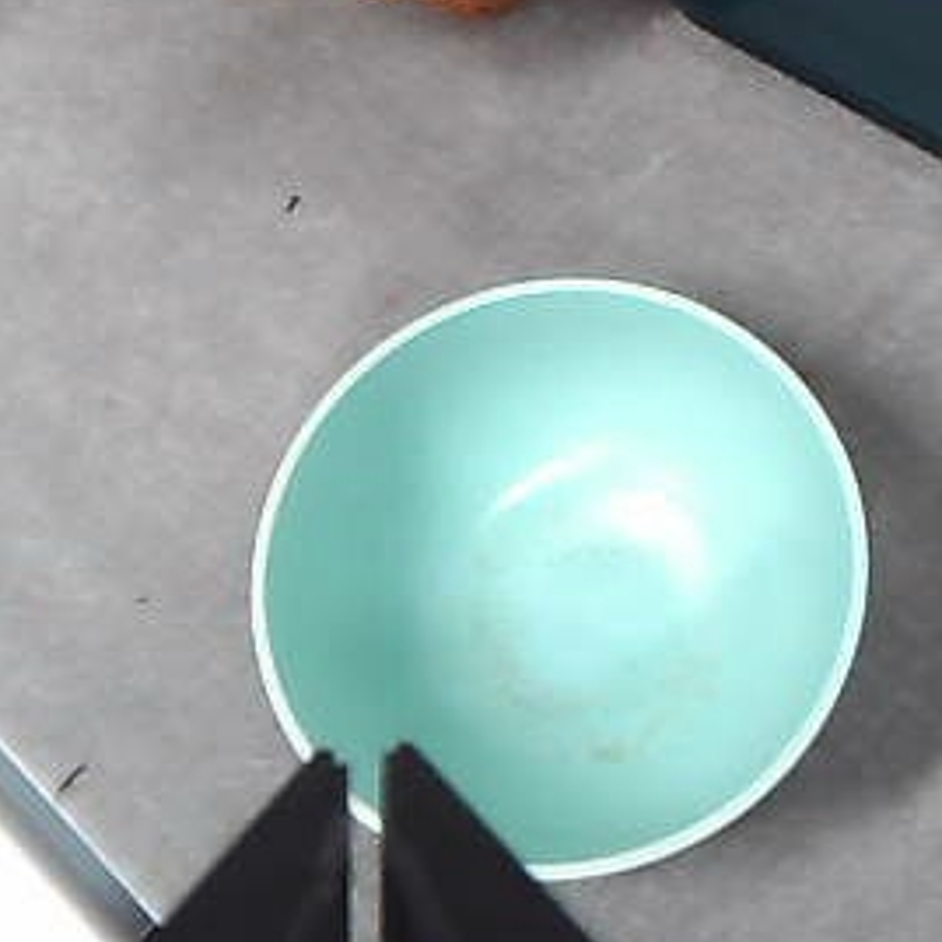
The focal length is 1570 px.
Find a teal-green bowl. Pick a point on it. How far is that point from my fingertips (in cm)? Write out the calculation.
Where the fingertips would meet: at (369, 802), depth ~ 12.3 cm
Teal-green bowl: at (558, 558), depth ~ 35.3 cm
Ahead = object depth - fingertip depth = 35.3 - 12.3 = 23.0 cm
Right of the fingertips ~ 4.4 cm
Down from the fingertips ~ 0.1 cm
Straight-line distance = sqrt(ahead**2 + right**2 + down**2) = sqrt(23.0**2 + 4.4**2 + 0.1**2) = 23.4 cm
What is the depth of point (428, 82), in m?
0.417
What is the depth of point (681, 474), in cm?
34.3
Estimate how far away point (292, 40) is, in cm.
43.7
